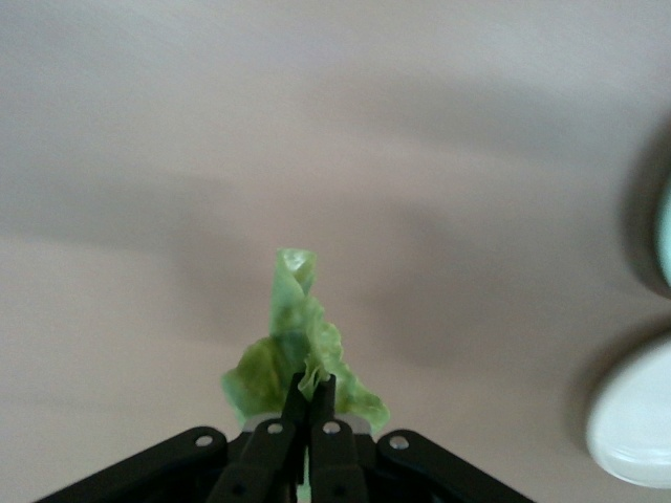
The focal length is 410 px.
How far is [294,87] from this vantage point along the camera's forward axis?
24.3 cm

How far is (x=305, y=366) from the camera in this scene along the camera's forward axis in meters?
0.157

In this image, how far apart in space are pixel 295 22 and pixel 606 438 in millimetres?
422

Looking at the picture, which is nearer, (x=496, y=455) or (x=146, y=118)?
(x=146, y=118)

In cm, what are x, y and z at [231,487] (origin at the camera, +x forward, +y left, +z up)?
(8.9, 2.4, -5.1)

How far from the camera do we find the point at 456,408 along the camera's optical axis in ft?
1.198

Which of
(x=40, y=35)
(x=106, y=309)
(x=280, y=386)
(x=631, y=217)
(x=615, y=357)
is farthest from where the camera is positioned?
(x=615, y=357)

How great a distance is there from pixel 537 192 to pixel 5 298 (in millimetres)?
394

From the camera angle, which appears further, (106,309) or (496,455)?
(496,455)

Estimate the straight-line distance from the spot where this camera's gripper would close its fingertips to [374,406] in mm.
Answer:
25

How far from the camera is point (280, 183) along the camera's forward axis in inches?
10.60

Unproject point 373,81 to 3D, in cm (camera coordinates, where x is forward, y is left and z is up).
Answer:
(24.2, -2.1, 10.5)

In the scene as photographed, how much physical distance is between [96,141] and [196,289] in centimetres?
11.8

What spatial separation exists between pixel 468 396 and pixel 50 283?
35.0 centimetres

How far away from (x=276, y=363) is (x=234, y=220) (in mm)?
145

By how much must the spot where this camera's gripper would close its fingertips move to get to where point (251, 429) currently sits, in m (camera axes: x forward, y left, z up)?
(-0.043, 0.016, 0.011)

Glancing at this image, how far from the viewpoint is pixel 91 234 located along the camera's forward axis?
0.281 metres

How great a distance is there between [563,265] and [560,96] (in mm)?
122

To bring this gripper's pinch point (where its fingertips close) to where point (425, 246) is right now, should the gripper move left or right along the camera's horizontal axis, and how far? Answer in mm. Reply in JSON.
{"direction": "right", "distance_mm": 72}

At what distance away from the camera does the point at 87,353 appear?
328 mm

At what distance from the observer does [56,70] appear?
0.771 ft

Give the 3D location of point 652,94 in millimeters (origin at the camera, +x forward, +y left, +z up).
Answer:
(249, -194, 100)

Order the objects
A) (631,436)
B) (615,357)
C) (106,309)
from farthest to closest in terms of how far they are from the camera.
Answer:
(631,436), (615,357), (106,309)

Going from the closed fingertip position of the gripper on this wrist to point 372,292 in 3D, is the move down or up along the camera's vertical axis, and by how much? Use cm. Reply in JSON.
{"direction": "up", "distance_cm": 3.4}

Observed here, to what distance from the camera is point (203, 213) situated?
277 mm

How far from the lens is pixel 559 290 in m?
0.312

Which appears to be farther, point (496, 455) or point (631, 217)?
point (496, 455)
